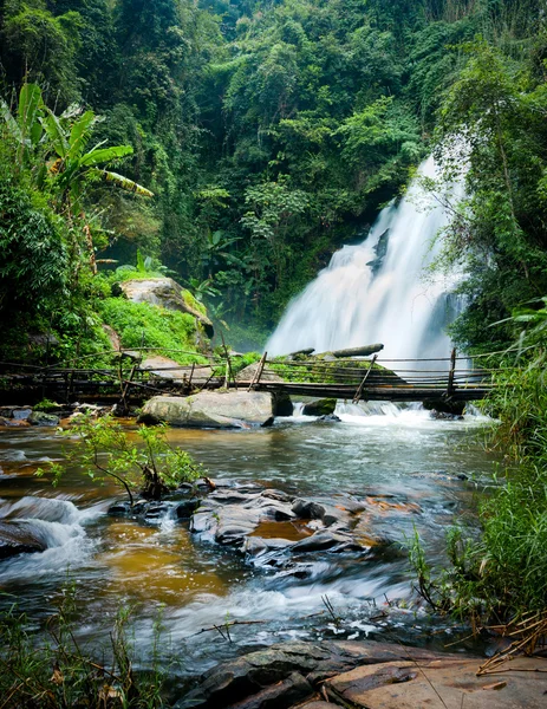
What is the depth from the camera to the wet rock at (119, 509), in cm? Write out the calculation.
Opposite edges: (107, 509), (131, 509)
Actual size across the view: about 23.0 cm
Apparent size = 131 - 107 = 24 px
Focal length: about 480 px
Depth = focal length * actual size / apparent size = 480 * 23.0 / 24 = 460.0 cm
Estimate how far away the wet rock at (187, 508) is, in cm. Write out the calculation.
Opposite edges: (195, 498), (178, 518)
Actual size across the view: about 25.8 cm
Apparent size = sqrt((195 - 178)^2 + (518 - 498)^2) = 26 px
Depth = focal length * actual size / apparent size = 480 * 25.8 / 26 = 476.3 cm
